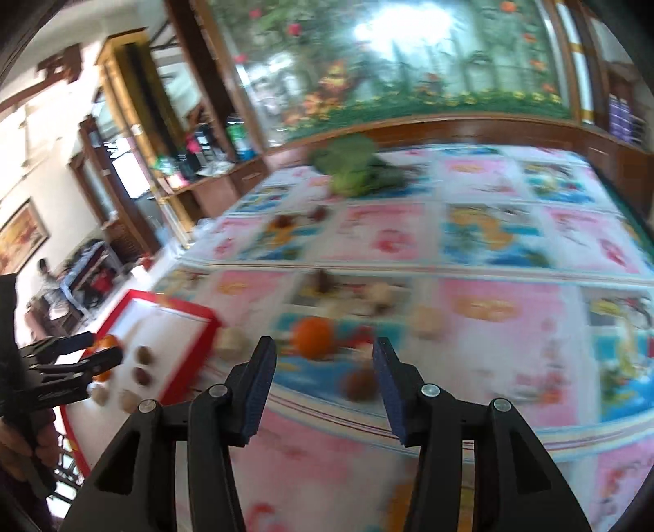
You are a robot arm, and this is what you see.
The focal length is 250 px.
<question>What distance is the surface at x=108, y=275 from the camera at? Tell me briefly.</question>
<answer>The camera is 2936 millimeters from the surface at x=108, y=275.</answer>
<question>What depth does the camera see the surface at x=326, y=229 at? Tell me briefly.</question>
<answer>Approximately 346 millimeters.</answer>
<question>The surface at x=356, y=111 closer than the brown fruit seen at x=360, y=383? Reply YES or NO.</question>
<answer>NO</answer>
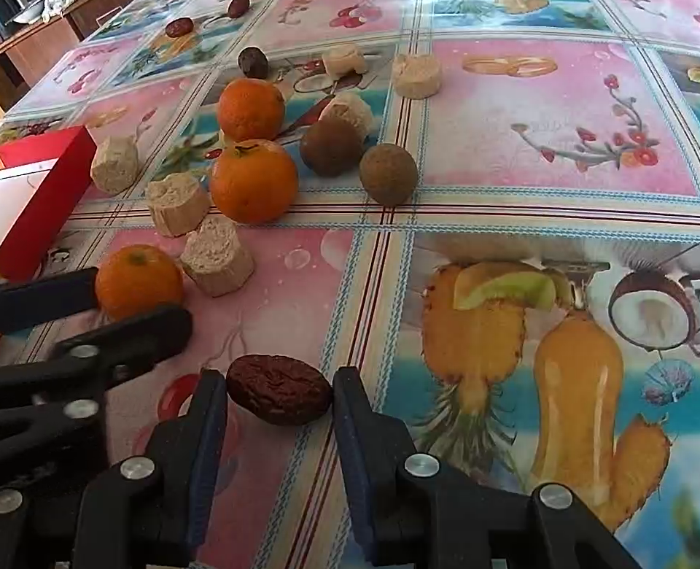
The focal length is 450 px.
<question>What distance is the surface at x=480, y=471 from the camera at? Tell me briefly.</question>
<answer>The camera is 110 millimeters from the surface at x=480, y=471.</answer>
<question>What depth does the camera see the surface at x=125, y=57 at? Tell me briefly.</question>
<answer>Approximately 380 millimeters.</answer>
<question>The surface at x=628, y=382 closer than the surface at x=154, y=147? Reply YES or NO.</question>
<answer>YES</answer>
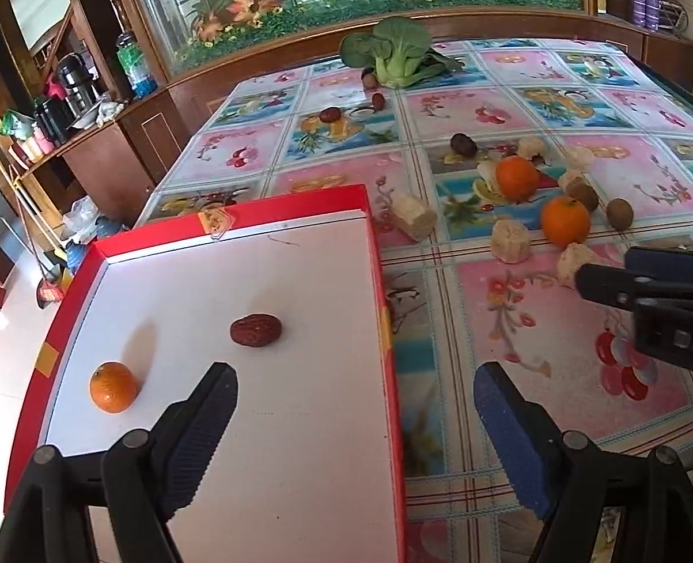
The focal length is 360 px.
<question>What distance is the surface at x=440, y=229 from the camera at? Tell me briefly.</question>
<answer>The camera is 246 millimeters from the surface at x=440, y=229.</answer>
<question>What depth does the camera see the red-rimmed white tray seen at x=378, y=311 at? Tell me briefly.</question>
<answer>Approximately 188 millimeters.</answer>
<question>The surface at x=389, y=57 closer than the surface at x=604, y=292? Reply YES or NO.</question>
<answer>NO</answer>
